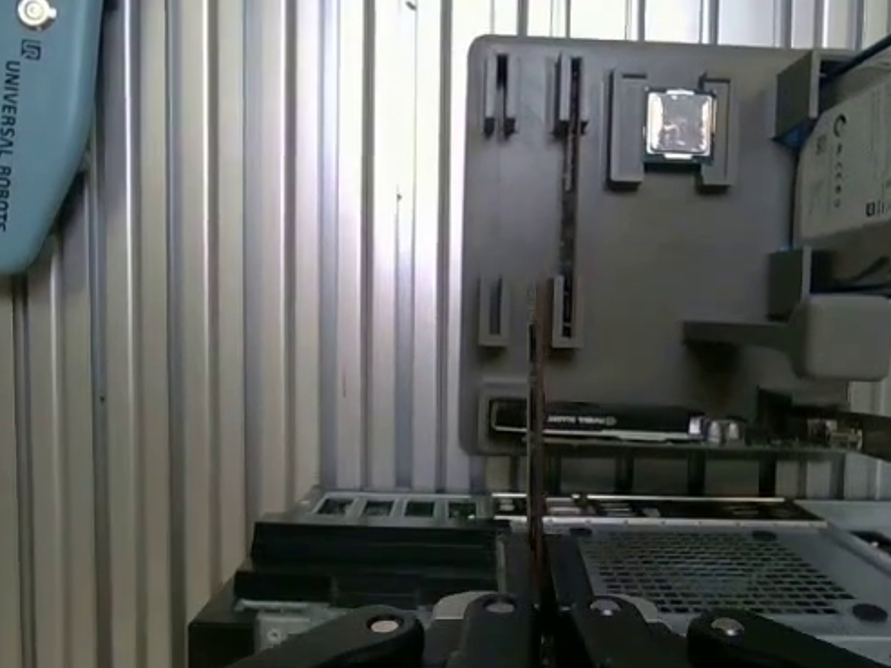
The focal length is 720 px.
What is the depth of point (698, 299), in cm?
37.2
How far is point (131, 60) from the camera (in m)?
0.362
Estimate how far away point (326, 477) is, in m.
0.378
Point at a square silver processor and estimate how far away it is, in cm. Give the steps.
Pixel: (678, 114)
Endpoints: (680, 89), (680, 160)
Apparent span = 160 - 89 = 71 px
Actual span ≈ 3.5 cm
Depth = focal length · actual span / apparent span = 720 · 3.5 / 71 = 35.5 cm
